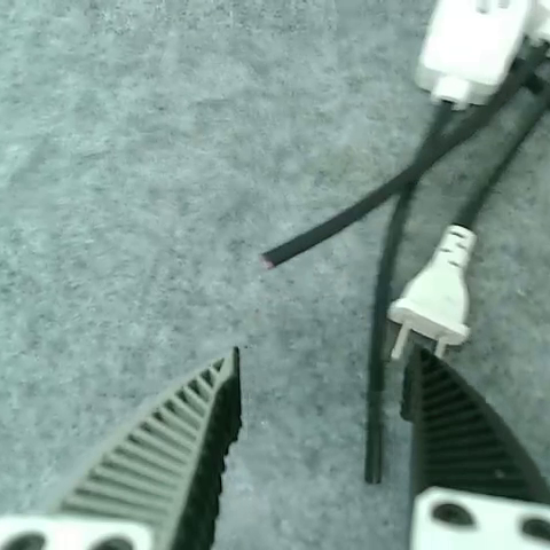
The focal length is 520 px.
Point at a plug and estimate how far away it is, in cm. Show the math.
Position in the image: (431, 308)
Endpoints: (404, 291), (468, 295)
Size in the image = √((468 - 404)² + (295 - 291)²) = 64 px
True size ≈ 1.8 cm
Distance = focal length · true size / size in the image = 520 · 1.8 / 64 = 14.6 cm
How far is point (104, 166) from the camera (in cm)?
15.8
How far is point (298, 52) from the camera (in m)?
0.16
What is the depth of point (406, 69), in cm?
16.4
